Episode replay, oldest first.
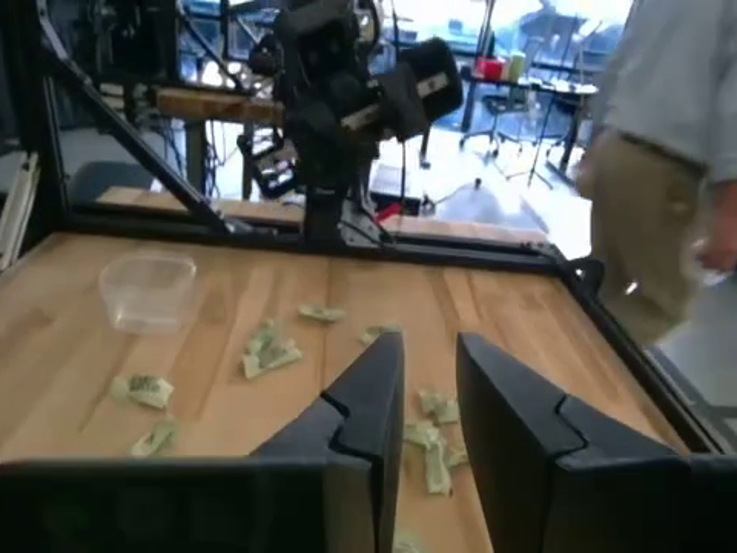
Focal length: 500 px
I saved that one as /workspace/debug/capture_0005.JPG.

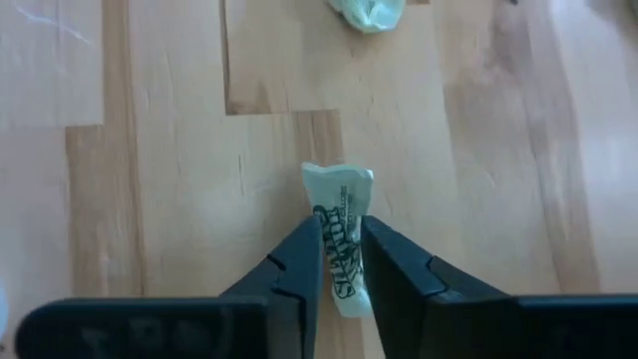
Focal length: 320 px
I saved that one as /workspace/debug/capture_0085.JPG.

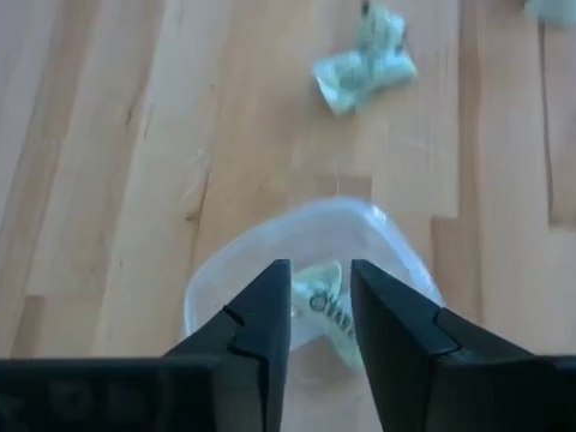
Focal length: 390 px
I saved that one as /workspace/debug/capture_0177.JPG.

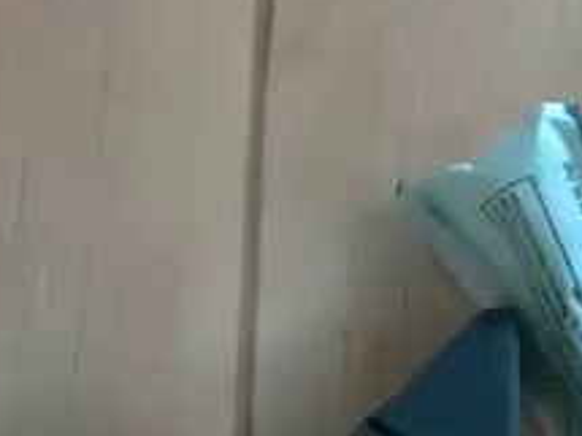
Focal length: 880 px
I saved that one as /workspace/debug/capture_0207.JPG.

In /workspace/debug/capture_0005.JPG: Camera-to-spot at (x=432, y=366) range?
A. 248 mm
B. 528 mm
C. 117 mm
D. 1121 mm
B
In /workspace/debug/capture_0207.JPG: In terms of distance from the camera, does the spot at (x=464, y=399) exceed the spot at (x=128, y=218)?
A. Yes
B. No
B
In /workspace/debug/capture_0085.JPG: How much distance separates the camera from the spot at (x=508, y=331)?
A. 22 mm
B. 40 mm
B
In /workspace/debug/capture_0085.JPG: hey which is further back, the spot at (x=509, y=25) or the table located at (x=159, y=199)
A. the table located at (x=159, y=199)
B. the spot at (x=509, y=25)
B
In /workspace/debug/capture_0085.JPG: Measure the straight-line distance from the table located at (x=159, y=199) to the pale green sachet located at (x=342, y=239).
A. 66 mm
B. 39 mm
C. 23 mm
A
